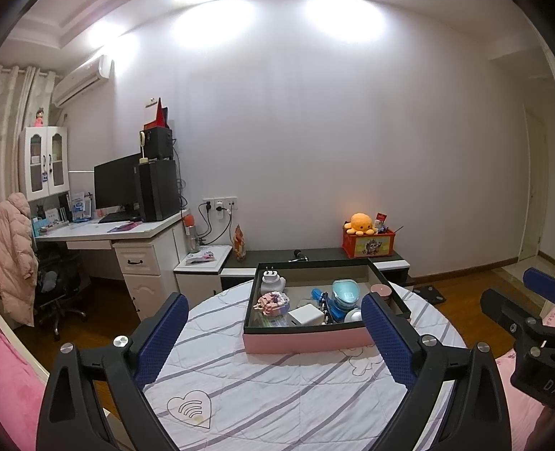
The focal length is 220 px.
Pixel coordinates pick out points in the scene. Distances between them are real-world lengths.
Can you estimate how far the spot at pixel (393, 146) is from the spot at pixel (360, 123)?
Straight line: 1.0 ft.
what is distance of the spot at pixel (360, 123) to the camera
About 4.4 ft.
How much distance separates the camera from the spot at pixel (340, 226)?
Approximately 5.0 ft.
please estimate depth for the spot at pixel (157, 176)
I'd say 3.8 ft.
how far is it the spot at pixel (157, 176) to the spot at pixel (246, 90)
Looks like 2.7 ft.
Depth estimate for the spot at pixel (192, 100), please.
Close to 4.3 ft.
